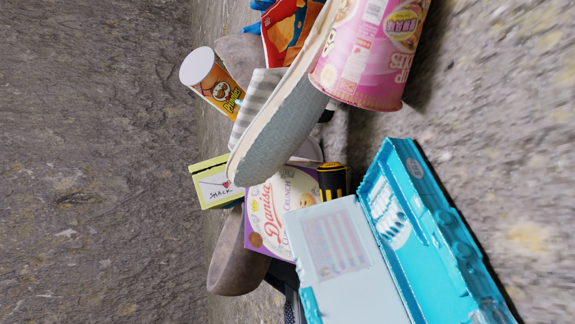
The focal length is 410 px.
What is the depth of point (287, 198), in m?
0.551
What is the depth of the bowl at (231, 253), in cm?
70.6
